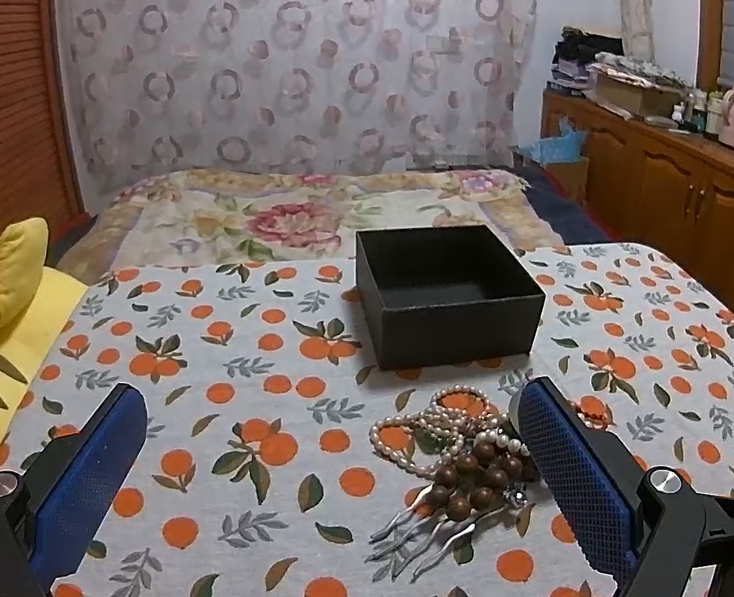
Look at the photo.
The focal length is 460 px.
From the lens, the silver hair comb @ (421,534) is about 23.5 cm away.
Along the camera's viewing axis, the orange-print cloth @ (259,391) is 32.5 cm out.
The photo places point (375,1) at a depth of 180.9 cm.
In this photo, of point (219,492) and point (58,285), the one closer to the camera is point (219,492).
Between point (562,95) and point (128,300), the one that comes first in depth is point (128,300).
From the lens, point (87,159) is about 194.1 cm away.
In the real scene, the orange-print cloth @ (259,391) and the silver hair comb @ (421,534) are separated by 15.5 cm, point to point.
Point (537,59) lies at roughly 206.8 cm from the camera.
